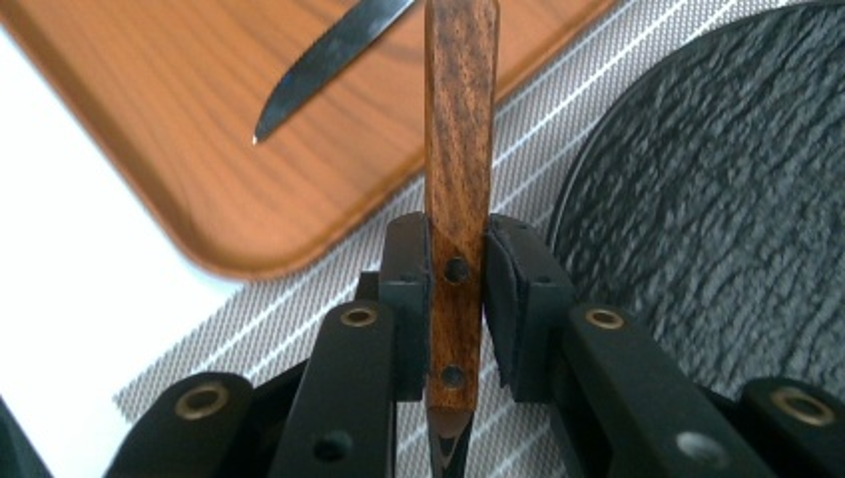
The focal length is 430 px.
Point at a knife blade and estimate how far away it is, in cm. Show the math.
Position in the image: (329, 48)
Edges: (311, 46), (337, 74)
Apparent size = √((337 - 311)² + (74 - 46)²) = 38 px
True size ≈ 1.5 cm
Depth = focal length · true size / apparent size = 430 · 1.5 / 38 = 17.0 cm
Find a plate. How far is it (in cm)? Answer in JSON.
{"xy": [718, 200], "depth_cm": 13.8}
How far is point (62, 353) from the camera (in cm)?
14.8
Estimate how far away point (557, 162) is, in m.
0.155
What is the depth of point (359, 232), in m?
0.153
